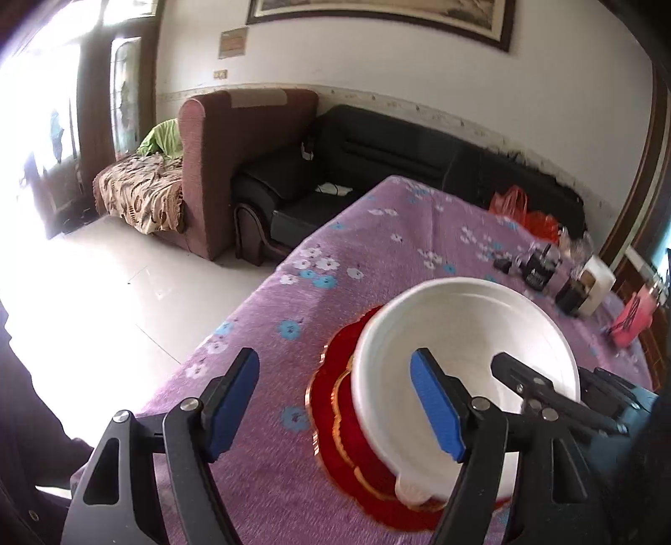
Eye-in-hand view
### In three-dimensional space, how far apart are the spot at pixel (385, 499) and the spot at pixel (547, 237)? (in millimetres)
1330 mm

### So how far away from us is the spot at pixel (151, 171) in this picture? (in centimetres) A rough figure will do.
140 cm

